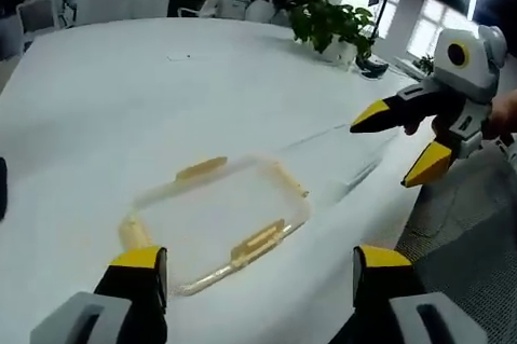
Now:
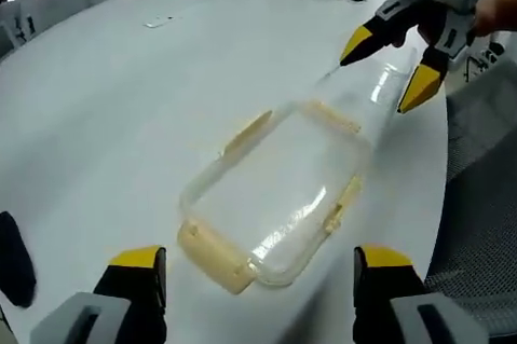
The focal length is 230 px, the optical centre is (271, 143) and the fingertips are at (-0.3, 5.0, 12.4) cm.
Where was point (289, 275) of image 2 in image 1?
[192, 289]
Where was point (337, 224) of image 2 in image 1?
[246, 264]
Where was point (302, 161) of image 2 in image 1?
[241, 206]
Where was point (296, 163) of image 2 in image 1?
[234, 206]
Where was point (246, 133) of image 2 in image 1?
[198, 169]
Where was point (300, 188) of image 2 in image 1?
[229, 226]
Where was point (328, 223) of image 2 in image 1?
[238, 260]
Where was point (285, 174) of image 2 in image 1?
[221, 212]
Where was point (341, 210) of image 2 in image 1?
[251, 254]
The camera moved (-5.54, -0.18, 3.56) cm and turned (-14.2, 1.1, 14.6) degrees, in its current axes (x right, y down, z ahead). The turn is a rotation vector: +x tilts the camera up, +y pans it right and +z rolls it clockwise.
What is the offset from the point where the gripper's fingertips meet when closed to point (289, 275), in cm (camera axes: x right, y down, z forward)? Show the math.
Same point in image 1: (192, 289)
Lens distortion: too large to triangulate
Depth ≈ 14.1 cm
Right of the camera ≈ 1.3 cm
Down from the camera ≈ 9.3 cm
Offset = (right, down, depth) - fingertips = (1.3, 9.3, 14.1) - (-0.3, 5.0, 12.4) = (1.6, 4.3, 1.7) cm
Between the fingers? no
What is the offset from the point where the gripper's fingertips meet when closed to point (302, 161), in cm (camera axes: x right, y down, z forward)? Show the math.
Same point in image 1: (241, 206)
Lens distortion: small
Corrected for the turn = (241, 206) rotated by (14.2, -1.1, -14.6) degrees = (247, 154)
Shift in x = 247 - 302 = -55 px
Pixels from centre = 247 - 271 = -24 px
Depth = (focal length × move right - pixels from centre × move ahead) / shift = (230 × (-5.54) - (-24) × 3.56) / (-55) = (-1274.2 - (-85.44)) / (-55) = -1188.76 / (-55) = 21.6 cm
Right of the camera = (x - centre x) × depth / focal length = (302 - 271) × 21.6 / 230 = 2.9 cm
Down from the camera = (y - centre y) × depth / focal length = (161 - 143) × 21.6 / 230 = 1.7 cm
Offset = (right, down, depth) - fingertips = (2.9, 1.7, 21.6) - (-0.3, 5.0, 12.4) = (3.2, -3.3, 9.2) cm
Between the fingers? no
